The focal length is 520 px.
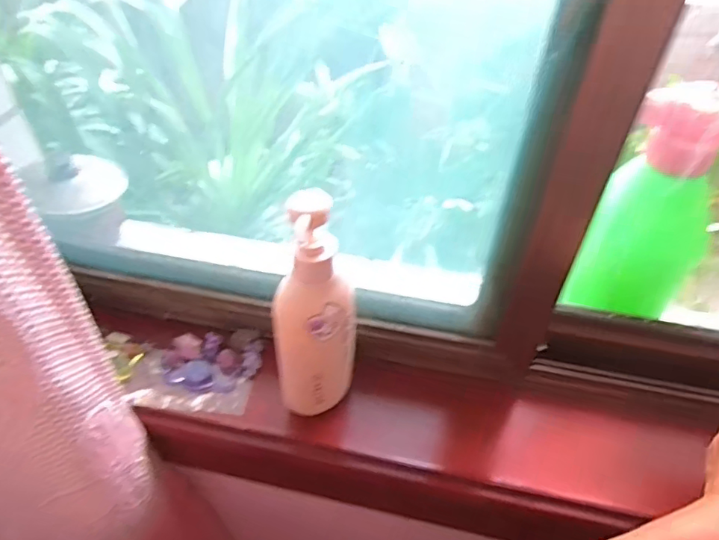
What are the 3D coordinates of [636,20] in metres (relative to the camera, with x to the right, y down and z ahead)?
(0.130, -0.116, 0.263)

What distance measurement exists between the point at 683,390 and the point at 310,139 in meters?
0.70

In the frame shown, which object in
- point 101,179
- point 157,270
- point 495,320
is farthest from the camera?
point 101,179

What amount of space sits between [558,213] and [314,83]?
70.1cm

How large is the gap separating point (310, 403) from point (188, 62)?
65.9 cm

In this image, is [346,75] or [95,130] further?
[346,75]

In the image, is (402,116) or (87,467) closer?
(87,467)

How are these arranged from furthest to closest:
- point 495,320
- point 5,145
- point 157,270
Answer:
point 5,145 > point 157,270 > point 495,320

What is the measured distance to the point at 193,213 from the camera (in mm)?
966

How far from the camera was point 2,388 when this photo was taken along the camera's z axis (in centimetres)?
28.5

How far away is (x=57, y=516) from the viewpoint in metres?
0.36

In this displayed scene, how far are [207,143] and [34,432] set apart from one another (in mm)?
686

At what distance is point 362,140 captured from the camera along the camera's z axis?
37.96 inches

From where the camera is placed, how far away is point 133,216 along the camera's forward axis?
956 millimetres

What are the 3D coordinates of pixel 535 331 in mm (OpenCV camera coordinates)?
(141, 51, 420)

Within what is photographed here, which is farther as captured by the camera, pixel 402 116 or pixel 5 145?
pixel 402 116

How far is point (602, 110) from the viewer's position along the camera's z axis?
0.964 ft

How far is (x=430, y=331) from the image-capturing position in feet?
1.48

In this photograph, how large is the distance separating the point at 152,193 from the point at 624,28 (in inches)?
33.54

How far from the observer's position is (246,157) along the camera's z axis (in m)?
0.93

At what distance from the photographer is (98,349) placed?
358 millimetres

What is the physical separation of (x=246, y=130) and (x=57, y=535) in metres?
0.70

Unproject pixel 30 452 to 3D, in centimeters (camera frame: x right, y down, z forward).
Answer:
(-21.3, 11.8, 32.0)
